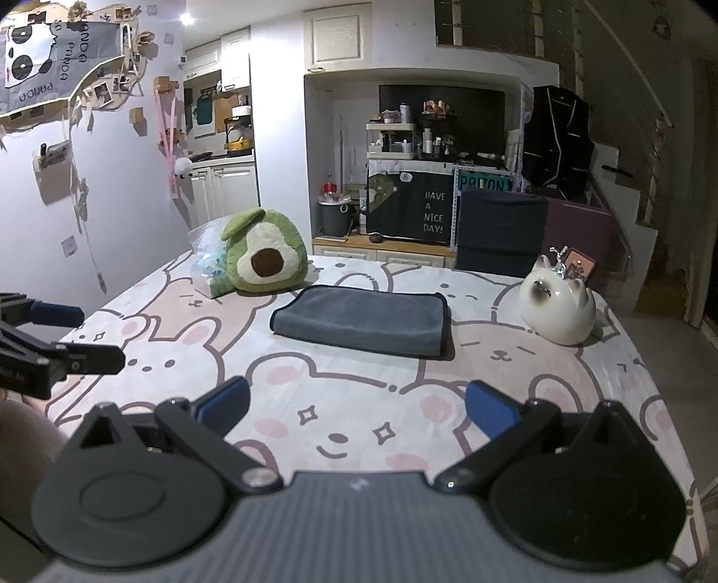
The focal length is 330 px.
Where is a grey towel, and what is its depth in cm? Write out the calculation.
Location: (402, 324)
Opposite edges: (272, 314), (450, 327)
Size in pixels = √((450 − 272)² + (327 − 314)²) = 178 px
Real size ≈ 30.7 cm
Depth = focal length × real size / size in pixels = 330 × 30.7 / 178 = 56.9 cm
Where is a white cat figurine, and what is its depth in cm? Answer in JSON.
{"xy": [557, 308], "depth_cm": 50.7}
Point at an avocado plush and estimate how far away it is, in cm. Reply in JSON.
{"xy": [265, 250], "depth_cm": 68.2}
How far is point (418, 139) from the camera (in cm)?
209.5
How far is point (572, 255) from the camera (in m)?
0.54
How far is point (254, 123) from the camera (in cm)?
214.2
